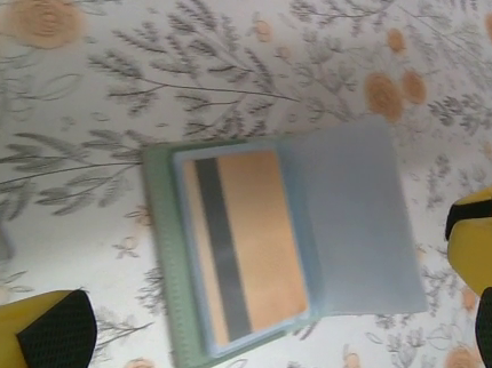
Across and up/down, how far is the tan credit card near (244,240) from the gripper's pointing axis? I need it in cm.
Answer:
Move the gripper 1.9 centimetres to the left and 7.1 centimetres down.
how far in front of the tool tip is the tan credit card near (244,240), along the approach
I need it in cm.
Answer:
11.5 centimetres.
